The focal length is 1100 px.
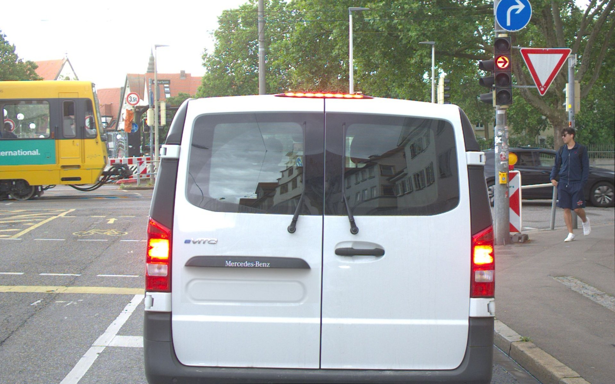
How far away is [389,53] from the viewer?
162 feet

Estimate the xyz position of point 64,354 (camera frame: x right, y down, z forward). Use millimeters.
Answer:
(-1874, 1281, 8525)

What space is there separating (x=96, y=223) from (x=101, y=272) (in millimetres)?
8001

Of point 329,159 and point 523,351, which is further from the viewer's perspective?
point 523,351

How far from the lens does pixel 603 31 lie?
1841 inches

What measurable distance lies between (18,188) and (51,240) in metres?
14.3

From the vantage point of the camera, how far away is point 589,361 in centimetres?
803

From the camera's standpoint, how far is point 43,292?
1186cm

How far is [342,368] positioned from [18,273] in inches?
342

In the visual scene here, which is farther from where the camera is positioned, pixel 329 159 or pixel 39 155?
pixel 39 155

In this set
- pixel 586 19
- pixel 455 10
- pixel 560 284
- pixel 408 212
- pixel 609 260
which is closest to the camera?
pixel 408 212

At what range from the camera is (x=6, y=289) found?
39.7 ft

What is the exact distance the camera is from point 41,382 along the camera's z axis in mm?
7465

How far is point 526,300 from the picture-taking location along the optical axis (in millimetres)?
11167

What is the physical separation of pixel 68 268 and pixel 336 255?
9416mm

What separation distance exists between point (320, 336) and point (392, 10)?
37.6 meters

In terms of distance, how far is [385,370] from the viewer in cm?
545

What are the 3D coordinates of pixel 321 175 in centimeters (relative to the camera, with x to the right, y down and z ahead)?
(8, -6, 549)

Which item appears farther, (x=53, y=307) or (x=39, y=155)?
(x=39, y=155)

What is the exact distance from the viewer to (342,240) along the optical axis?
5.43 meters

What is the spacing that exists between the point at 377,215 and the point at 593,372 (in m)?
2.89

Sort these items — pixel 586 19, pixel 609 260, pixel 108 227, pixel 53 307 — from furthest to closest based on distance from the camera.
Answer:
pixel 586 19 > pixel 108 227 > pixel 609 260 > pixel 53 307

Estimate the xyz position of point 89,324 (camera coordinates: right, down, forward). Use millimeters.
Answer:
(-1950, 1228, 9918)
